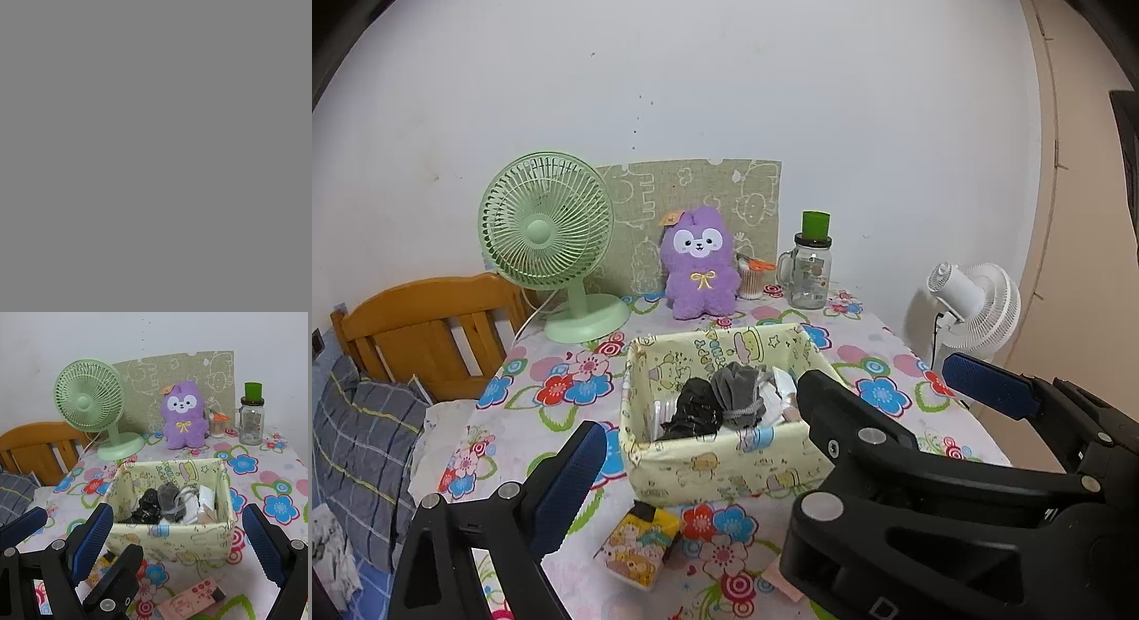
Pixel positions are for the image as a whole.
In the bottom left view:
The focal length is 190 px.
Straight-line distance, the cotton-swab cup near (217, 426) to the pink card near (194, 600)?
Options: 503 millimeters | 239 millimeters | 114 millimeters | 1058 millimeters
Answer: 503 millimeters
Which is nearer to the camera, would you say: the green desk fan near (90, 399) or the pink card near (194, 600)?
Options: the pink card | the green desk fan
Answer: the pink card
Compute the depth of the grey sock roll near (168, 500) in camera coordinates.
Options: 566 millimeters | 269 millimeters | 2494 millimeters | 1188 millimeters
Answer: 269 millimeters
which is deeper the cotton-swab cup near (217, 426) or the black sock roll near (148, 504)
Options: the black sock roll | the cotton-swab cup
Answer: the cotton-swab cup
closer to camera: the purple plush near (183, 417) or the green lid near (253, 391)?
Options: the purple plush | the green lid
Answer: the green lid
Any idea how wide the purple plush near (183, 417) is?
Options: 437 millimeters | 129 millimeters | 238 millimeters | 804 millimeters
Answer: 129 millimeters
